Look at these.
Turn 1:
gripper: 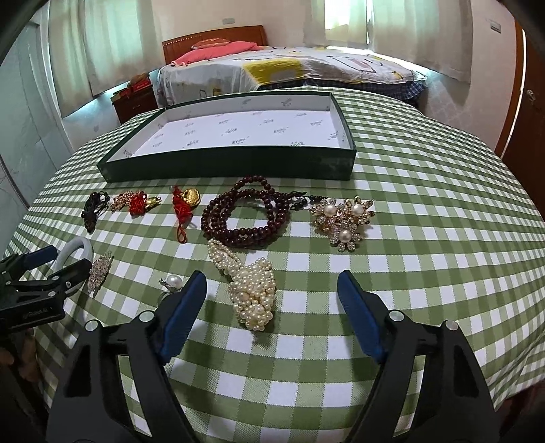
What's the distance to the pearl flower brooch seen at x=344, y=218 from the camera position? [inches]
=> 5.6 inches
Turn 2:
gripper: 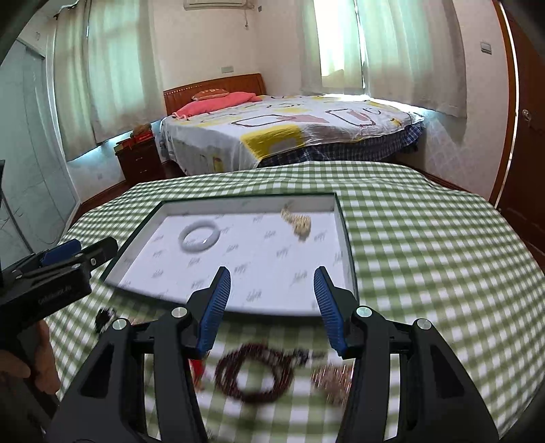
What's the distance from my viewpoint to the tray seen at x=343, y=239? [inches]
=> 10.0 inches
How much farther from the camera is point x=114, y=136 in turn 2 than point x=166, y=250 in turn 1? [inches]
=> 61.6 inches
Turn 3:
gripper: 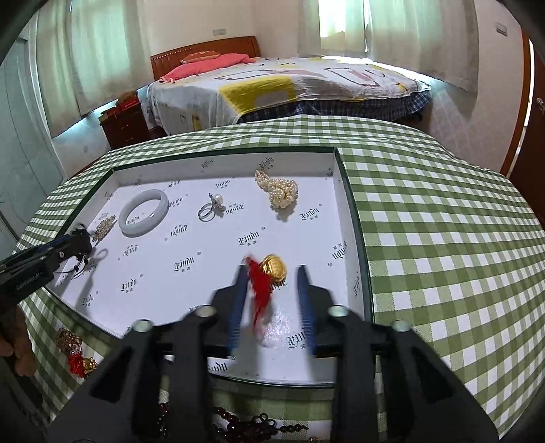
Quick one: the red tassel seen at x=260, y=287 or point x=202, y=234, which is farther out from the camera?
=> point x=202, y=234
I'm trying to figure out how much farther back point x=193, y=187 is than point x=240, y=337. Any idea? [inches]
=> 4.7 inches
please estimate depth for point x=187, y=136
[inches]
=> 15.3 inches
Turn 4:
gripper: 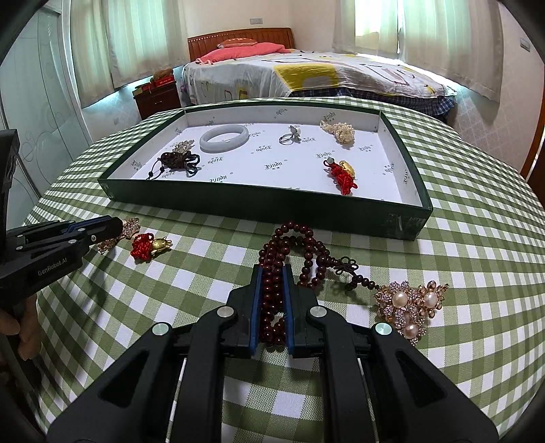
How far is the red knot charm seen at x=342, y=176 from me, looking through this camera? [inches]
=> 6.9 inches
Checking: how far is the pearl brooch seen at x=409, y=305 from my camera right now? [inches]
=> 3.6 inches
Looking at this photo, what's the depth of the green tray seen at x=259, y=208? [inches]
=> 5.9 inches
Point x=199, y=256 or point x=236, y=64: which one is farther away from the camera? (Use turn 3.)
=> point x=236, y=64
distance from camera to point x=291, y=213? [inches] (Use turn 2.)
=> 13.7 inches
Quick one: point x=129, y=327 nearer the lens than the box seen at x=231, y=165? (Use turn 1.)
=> yes
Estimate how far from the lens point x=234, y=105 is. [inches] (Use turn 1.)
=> 13.3 inches
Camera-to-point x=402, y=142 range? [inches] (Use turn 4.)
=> 6.8 inches
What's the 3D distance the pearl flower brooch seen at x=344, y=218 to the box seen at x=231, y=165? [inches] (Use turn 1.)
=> 4.6 inches
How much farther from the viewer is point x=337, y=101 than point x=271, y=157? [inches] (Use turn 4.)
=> 8.0 inches
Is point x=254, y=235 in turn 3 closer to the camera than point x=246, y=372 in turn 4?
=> no
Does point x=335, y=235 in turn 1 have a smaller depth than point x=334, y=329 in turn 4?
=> no
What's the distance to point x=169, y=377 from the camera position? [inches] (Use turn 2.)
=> 1.7 inches
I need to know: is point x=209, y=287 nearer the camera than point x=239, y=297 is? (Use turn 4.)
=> no
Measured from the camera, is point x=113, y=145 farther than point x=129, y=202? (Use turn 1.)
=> yes
